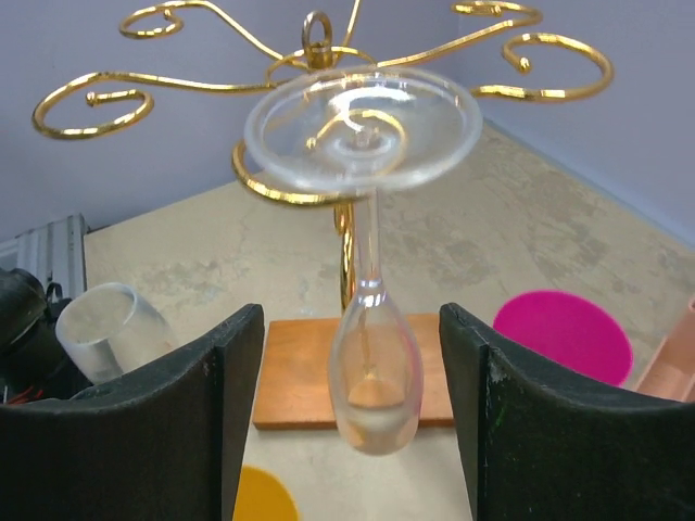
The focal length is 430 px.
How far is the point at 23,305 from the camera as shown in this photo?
405mm

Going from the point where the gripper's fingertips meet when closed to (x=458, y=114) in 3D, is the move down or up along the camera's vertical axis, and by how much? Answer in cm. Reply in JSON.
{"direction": "up", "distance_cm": 5.9}

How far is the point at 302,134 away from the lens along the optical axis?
0.124m

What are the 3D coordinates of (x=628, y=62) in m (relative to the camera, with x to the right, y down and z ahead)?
(0.351, -0.262, 0.541)

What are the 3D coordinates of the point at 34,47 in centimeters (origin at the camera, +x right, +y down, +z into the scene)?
(-41.1, -28.1, 54.1)

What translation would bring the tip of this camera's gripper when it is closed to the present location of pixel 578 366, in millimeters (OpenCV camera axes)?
(161, 56, 153)

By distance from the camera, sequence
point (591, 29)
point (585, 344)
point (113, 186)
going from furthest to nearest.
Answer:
1. point (113, 186)
2. point (591, 29)
3. point (585, 344)

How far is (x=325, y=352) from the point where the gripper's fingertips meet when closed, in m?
0.312

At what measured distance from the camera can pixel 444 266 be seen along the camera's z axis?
1.789ft

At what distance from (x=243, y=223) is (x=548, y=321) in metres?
0.469

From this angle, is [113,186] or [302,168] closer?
[302,168]

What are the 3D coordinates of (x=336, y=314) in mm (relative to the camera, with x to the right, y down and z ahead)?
(-22, 57, 509)

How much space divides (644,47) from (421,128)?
569mm

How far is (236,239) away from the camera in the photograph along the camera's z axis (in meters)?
0.622

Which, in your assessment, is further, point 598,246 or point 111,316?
point 598,246

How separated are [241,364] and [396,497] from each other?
1.013ft

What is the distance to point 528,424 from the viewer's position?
74 mm

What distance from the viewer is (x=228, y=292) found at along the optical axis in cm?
55.0

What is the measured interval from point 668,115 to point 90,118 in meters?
0.780

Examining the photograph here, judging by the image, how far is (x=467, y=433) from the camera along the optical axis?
0.374ft

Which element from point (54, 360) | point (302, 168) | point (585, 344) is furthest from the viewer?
point (54, 360)

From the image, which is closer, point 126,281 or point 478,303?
point 478,303

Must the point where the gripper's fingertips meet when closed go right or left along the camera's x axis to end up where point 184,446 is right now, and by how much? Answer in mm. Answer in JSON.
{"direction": "left", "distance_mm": 31}

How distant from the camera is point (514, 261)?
542 millimetres

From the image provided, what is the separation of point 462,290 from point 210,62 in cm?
49.8

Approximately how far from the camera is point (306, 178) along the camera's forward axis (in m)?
0.109

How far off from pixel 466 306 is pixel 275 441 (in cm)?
25.6
